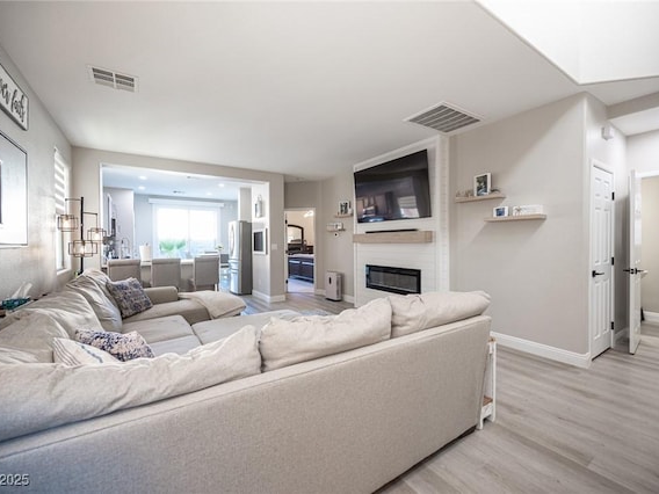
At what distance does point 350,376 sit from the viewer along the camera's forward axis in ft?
4.26

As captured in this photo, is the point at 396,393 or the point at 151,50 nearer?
the point at 396,393

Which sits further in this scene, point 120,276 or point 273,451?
point 120,276

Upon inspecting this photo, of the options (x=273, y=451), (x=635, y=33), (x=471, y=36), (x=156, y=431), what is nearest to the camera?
(x=156, y=431)

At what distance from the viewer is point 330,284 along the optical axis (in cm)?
648

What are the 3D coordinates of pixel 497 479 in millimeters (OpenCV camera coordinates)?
(889, 1233, 1563)

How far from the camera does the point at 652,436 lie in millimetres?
1873

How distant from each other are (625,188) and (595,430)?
132 inches

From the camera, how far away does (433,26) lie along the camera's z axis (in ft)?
6.38

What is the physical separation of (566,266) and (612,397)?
1.20m

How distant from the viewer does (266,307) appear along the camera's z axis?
19.2ft

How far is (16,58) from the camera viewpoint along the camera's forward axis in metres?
2.29

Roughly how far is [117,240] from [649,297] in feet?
35.1

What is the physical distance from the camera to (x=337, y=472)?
1.29 meters

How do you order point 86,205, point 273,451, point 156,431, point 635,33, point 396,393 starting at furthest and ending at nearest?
point 86,205
point 635,33
point 396,393
point 273,451
point 156,431

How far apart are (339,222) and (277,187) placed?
1.50 meters

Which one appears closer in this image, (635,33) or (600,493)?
(600,493)

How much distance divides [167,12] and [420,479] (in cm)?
305

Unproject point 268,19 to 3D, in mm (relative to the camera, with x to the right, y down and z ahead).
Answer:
(-382, -1438, 1896)

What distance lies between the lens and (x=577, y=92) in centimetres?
286

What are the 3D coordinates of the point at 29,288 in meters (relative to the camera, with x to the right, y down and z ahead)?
(-2.19, 0.30, 2.23)

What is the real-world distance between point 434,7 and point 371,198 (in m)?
3.41

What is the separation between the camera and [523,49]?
2.19 metres
